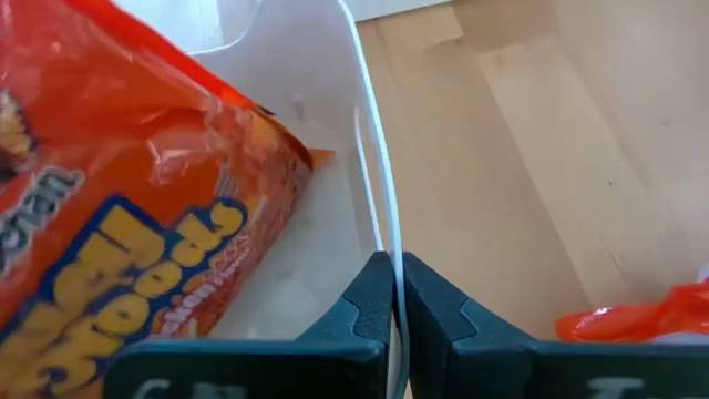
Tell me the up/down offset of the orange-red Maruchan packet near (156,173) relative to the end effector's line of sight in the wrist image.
Up 3.1 cm
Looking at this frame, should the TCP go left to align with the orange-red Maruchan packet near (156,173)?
Yes
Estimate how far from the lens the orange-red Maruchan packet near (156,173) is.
9.4 cm
